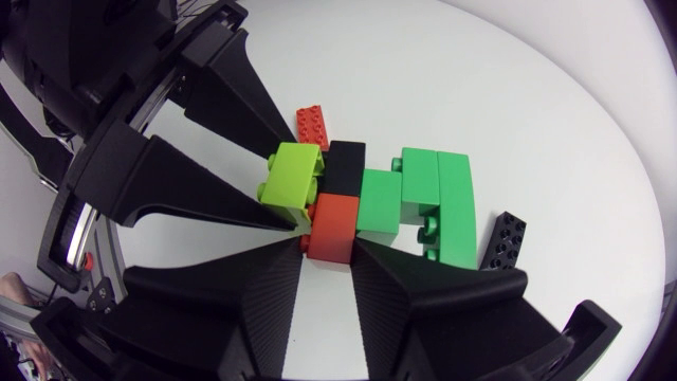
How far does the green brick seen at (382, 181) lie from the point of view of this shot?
11.1 centimetres
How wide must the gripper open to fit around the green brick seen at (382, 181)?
1.8 centimetres
